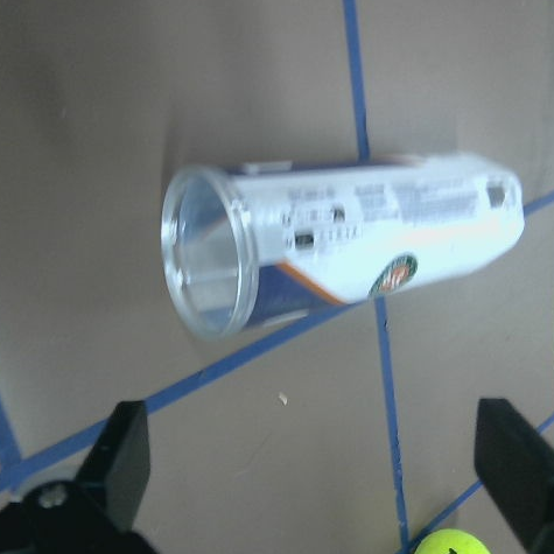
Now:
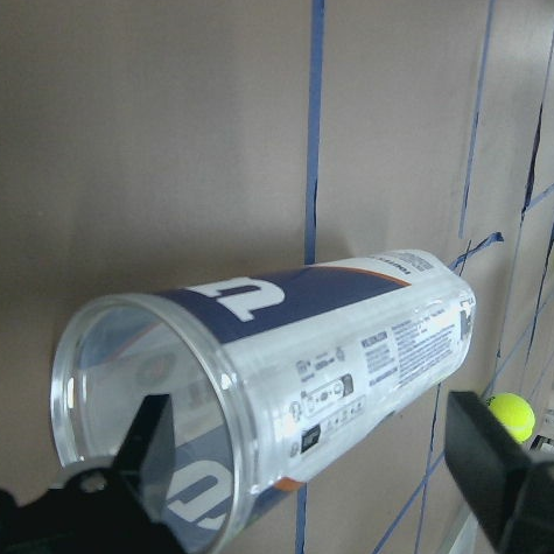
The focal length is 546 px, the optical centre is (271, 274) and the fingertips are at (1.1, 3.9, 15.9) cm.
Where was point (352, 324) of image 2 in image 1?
[348, 177]
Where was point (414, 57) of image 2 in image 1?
out of view
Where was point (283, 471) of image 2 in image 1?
[282, 257]
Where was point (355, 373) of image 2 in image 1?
[346, 205]
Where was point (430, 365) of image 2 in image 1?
[448, 220]
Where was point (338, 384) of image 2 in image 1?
[329, 210]
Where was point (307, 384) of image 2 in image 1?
[296, 202]
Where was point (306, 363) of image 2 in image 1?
[296, 191]
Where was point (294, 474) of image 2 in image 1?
[297, 265]
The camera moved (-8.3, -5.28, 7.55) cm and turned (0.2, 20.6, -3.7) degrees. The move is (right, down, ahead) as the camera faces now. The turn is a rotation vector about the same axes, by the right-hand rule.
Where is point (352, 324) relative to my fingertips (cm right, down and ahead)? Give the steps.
Same point in image 1: (348, 177)
Lens distortion: small
Without the rotation = (348, 177) rotated by (-0.2, -20.6, 3.7) degrees = (156, 177)
Disparity in x = 156 - 352 = -196 px
Pixels from centre = 156 - 271 = -115 px
Depth = (focal length · move right - pixels from centre · move ahead) / disparity = (546 · (-8.3) - (-115) · 7.55) / (-196) = (-4531.8 - (-868.25)) / (-196) = -3663.55 / (-196) = 18.7 cm
Right of the camera = (x - centre x) · depth / focal length = (352 - 271) · 18.7 / 546 = 2.8 cm
Down from the camera = (y - centre y) · depth / focal length = (324 - 274) · 18.7 / 546 = 1.7 cm
Offset = (right, down, depth) - fingertips = (2.8, 1.7, 18.7) - (1.1, 3.9, 15.9) = (1.7, -2.2, 2.8) cm
Between the fingers? no
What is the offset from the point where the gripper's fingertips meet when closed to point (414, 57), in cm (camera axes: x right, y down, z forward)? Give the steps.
Same point in image 1: out of view, so can't triangulate
Estimated depth ≈ 32.7 cm
Right of the camera = (x - centre x) · depth / focal length = (414 - 271) · 32.7 / 546 = 8.6 cm
Down from the camera = (y - centre y) · depth / focal length = (57 - 274) · 32.7 / 546 = -13.0 cm
Offset = (right, down, depth) - fingertips = (8.6, -13.0, 32.7) - (1.1, 3.9, 15.9) = (7.5, -16.9, 16.8) cm
Between the fingers? no
